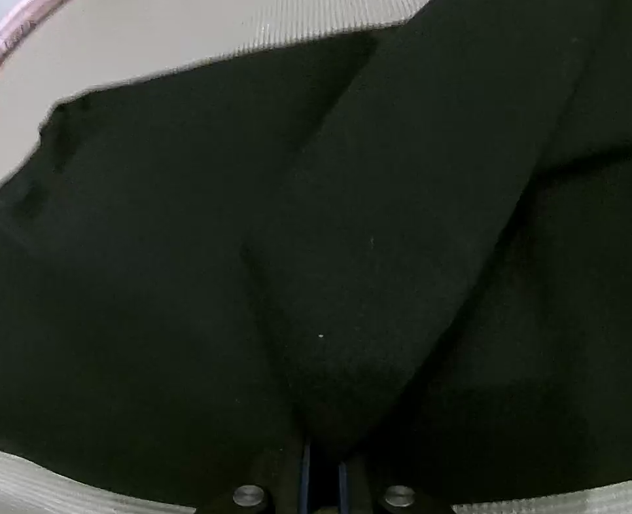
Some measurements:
greater camera distance (point <63, 259>, point <600, 177>): point <63, 259>
point <579, 251> z distance from camera (cm): 10.5
est. distance point <579, 251> to point <63, 259> (cm): 22.4
front-most of point <621, 159>, point <79, 364>: point <621, 159>
depth at point <373, 342> (cm): 10.7
true distance point <373, 342> to point <621, 159> (cm): 10.9
point <345, 316> observed depth (cm): 11.1
